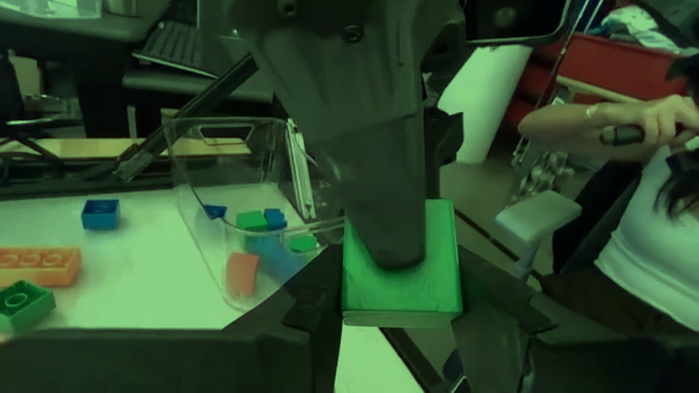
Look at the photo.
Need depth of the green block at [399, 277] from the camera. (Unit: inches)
Measured from the camera, the green block at [399, 277] is 3.6 inches away.
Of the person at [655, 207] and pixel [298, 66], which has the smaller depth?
Between the person at [655, 207] and pixel [298, 66], the lens is nearest to pixel [298, 66].
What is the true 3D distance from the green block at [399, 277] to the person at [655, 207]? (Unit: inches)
As the crow flies, the green block at [399, 277] to the person at [655, 207] is 27.6 inches.
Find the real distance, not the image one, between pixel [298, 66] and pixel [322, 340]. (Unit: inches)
Straight-line distance, pixel [298, 66] to pixel [322, 340]: 2.7 inches.
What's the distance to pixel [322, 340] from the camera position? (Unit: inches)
From the lens, pixel [322, 340] is about 2.8 inches away.
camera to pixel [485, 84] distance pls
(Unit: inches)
In camera coordinates, pixel [485, 84] has a depth of 93.3 inches.
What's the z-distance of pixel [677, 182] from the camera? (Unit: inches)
The depth of pixel [677, 182] is 21.8 inches.
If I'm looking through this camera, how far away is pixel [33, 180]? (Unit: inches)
Relative to the camera, pixel [33, 180] sits at a depth of 17.0 inches.
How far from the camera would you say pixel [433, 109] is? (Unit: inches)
Seen from the camera, pixel [433, 109] lies at a depth of 6.8 inches.
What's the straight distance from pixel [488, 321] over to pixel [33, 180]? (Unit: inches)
Going straight from pixel [488, 321] to pixel [33, 180] covers 22.0 inches.
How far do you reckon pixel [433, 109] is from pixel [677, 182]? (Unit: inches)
The distance separating pixel [433, 109] and pixel [677, 182] is roughly 23.9 inches.
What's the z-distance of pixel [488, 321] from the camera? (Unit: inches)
The depth at pixel [488, 321] is 2.8 inches.
